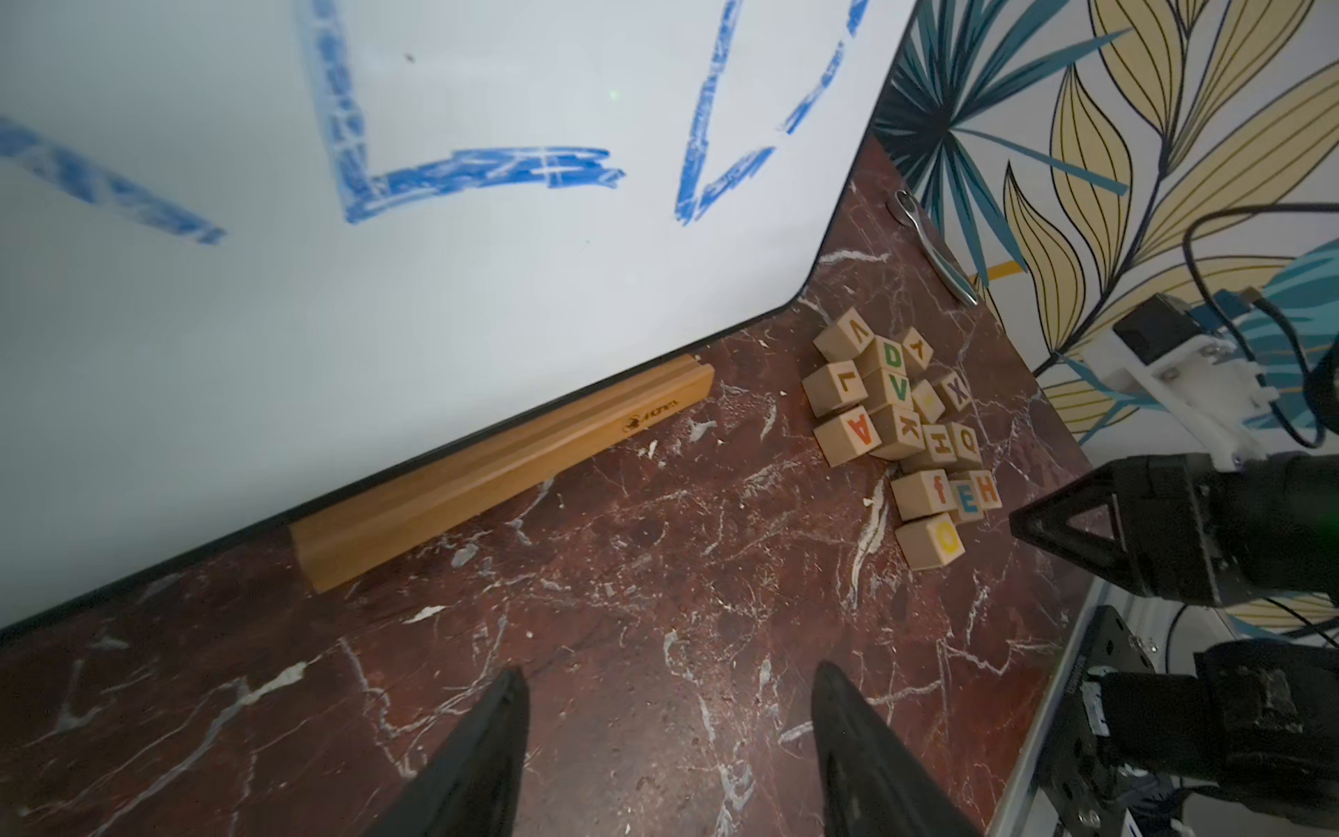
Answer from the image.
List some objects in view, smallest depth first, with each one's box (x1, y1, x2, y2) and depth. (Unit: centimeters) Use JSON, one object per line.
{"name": "whiteboard", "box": [0, 0, 914, 625], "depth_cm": 11.5}
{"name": "wooden letter block", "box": [814, 406, 882, 467], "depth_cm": 33.6}
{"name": "wooden letter block", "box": [895, 513, 965, 570], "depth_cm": 33.8}
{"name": "wooden letter block", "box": [802, 361, 868, 416], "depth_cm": 34.7}
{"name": "wooden letter block", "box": [891, 469, 955, 520], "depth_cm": 35.3}
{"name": "wooden letter block", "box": [870, 406, 925, 460], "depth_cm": 36.0}
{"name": "wooden letter block", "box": [948, 480, 985, 525], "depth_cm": 36.5}
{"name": "wooden letter block", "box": [863, 370, 915, 413], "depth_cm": 37.1}
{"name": "wooden letter block", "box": [902, 424, 957, 471], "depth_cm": 37.3}
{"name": "wooden letter block", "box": [814, 308, 874, 362], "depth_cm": 37.4}
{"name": "wooden letter block", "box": [966, 470, 1003, 510], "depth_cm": 38.4}
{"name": "wooden letter block", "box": [855, 335, 907, 377], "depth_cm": 38.6}
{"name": "wooden letter block", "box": [911, 380, 945, 423], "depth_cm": 38.9}
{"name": "wooden letter block", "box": [947, 422, 983, 469], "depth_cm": 39.3}
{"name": "wooden letter block", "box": [898, 327, 934, 377], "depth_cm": 40.8}
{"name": "wooden letter block", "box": [935, 372, 971, 412], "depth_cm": 41.4}

